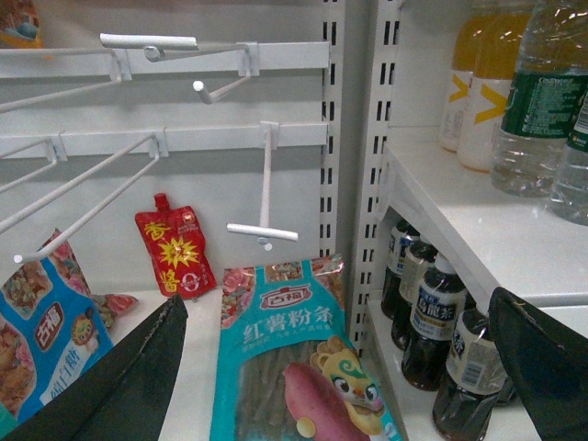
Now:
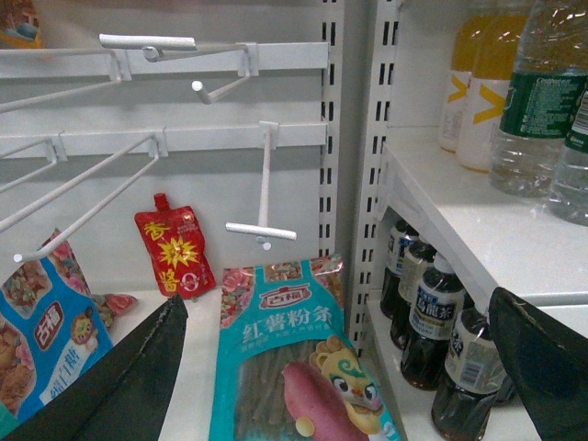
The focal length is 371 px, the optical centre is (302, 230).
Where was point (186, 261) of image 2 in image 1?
[186, 261]
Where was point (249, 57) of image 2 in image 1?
[250, 57]
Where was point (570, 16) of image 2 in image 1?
[572, 16]
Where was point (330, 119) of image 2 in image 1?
[331, 119]
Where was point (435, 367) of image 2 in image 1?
[436, 368]
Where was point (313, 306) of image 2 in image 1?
[314, 306]
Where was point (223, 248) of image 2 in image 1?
[224, 248]
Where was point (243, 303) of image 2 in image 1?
[244, 303]
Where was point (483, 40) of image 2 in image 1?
[485, 40]
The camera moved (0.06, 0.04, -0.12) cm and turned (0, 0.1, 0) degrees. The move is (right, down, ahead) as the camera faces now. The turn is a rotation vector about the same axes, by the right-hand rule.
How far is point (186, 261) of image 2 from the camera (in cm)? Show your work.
Same point in image 1: (186, 261)
Lens distortion: small
Without the rotation = (186, 261) rotated by (0, -0.1, 0) degrees = (185, 261)
Disparity in x = 185 - 186 = -1 px, too small to triangulate
Depth by eye: about 58.7 cm
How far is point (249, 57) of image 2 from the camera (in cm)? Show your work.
Same point in image 1: (250, 57)
Lens distortion: small
Without the rotation = (250, 57) rotated by (0, -0.1, 0) degrees = (249, 57)
Disparity in x = 249 - 249 = 0 px, too small to triangulate
Depth by eye: about 43.5 cm
